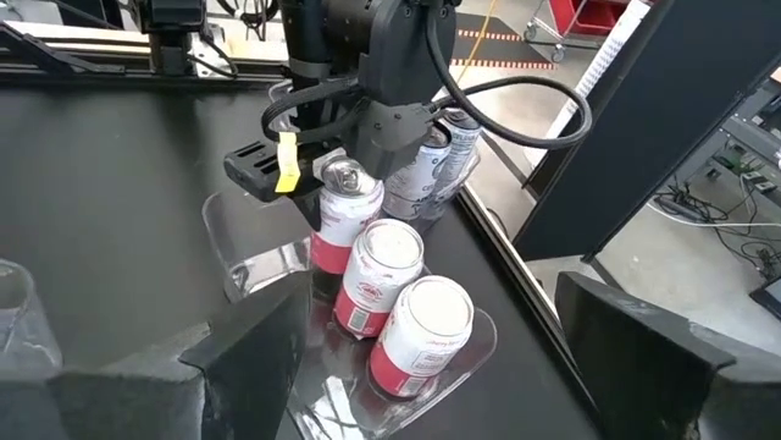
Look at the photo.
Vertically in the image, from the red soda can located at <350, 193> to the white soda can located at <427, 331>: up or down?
down
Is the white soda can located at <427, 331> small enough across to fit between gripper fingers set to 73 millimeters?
yes
